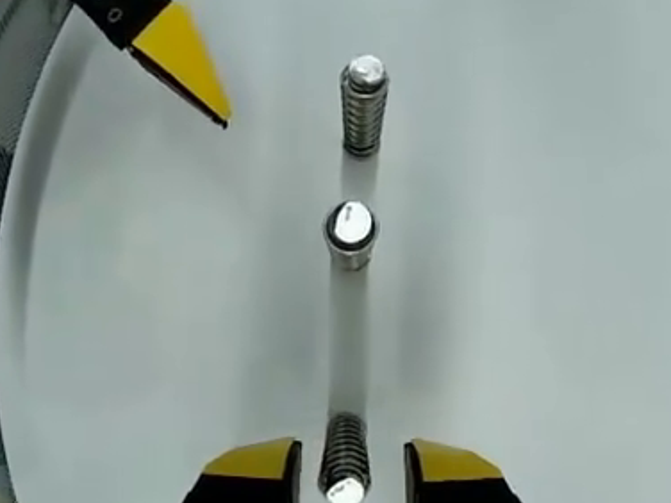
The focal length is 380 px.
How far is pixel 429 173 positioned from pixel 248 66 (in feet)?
0.345

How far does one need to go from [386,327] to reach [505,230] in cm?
6.9

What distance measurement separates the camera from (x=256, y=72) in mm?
173

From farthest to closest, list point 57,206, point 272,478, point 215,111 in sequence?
point 57,206, point 215,111, point 272,478

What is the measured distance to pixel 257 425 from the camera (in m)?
0.149

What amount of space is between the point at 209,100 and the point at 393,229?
90mm

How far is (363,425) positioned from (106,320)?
0.130 meters

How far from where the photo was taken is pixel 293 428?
0.148 metres

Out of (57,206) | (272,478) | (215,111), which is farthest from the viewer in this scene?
(57,206)

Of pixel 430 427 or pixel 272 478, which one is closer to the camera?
pixel 272 478

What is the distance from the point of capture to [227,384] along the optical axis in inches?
5.97

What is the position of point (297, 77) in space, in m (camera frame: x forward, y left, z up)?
(0.172, 0.019, 0.086)

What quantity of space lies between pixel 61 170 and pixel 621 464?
35.4cm

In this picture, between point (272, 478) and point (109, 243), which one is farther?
point (109, 243)

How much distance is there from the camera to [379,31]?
0.575ft

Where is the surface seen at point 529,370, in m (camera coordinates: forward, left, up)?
(0.148, -0.087, -0.052)

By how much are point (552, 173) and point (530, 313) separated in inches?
2.73

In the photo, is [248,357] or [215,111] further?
[248,357]

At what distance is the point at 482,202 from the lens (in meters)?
0.160

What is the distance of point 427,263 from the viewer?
0.157 m

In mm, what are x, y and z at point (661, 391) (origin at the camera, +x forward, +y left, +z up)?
(142, -183, -74)

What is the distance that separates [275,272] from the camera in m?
0.158

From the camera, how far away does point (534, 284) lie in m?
0.154
